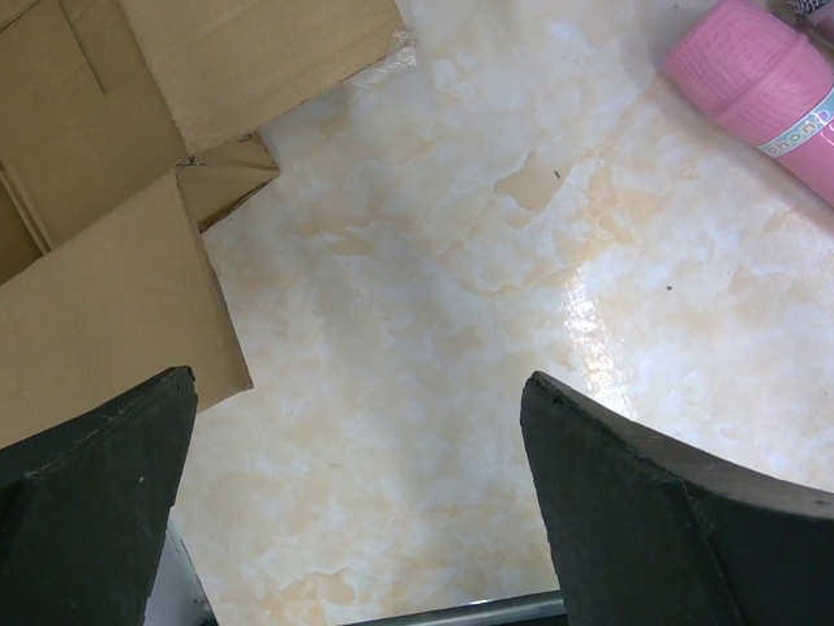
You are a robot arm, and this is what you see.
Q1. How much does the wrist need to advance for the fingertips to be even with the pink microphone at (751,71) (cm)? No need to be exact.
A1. Approximately 15 centimeters.

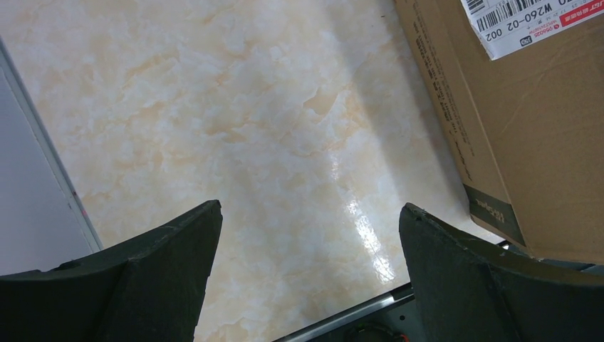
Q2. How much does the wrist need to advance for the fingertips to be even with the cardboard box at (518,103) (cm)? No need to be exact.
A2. Approximately 9 centimeters.

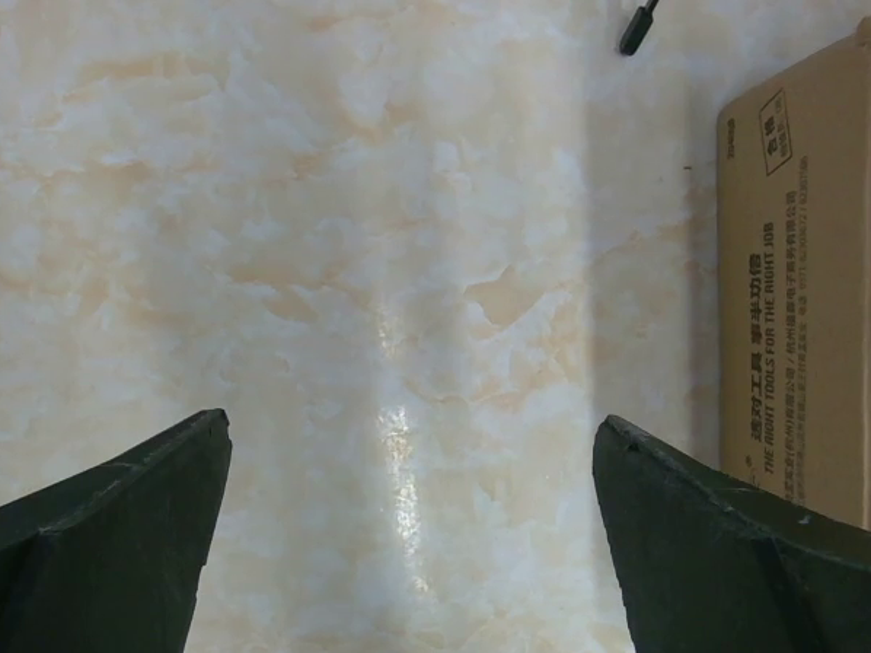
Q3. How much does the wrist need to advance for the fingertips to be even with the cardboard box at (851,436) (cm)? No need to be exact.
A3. Approximately 5 centimeters.

